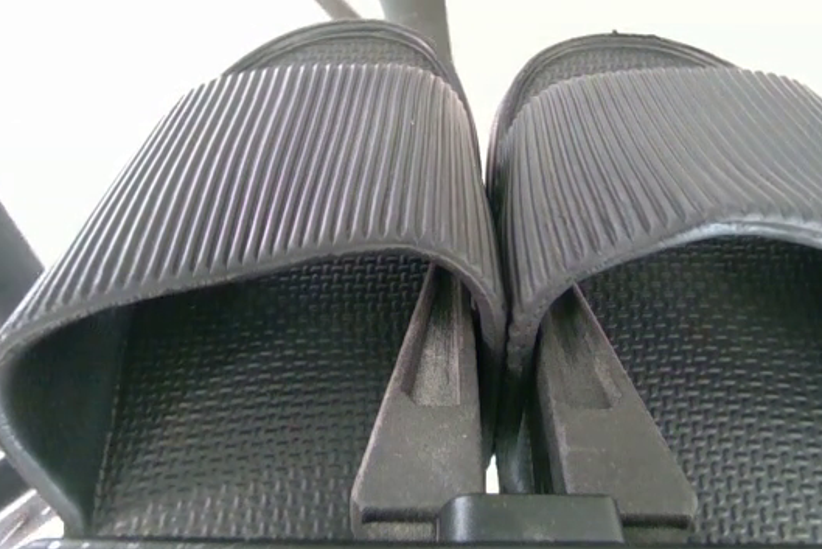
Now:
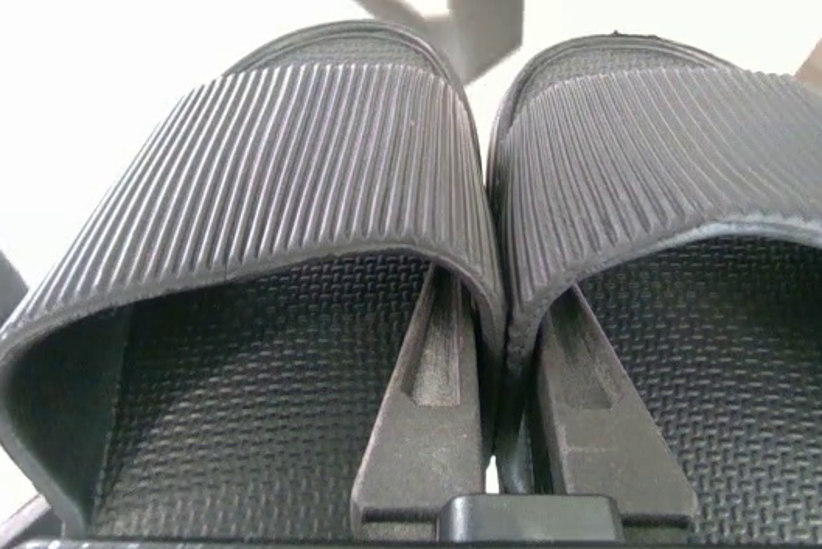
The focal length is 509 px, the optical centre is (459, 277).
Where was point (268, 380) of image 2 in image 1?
moved
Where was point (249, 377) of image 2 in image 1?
moved
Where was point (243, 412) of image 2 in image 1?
moved
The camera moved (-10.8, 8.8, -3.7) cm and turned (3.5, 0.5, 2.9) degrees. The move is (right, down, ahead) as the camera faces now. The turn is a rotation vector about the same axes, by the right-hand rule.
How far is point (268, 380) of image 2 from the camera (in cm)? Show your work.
Same point in image 1: it moved, so can't triangulate
Depth by eye ≈ 10.9 cm
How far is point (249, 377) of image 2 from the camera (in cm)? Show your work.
Same point in image 1: it moved, so can't triangulate
Depth by eye ≈ 11.0 cm
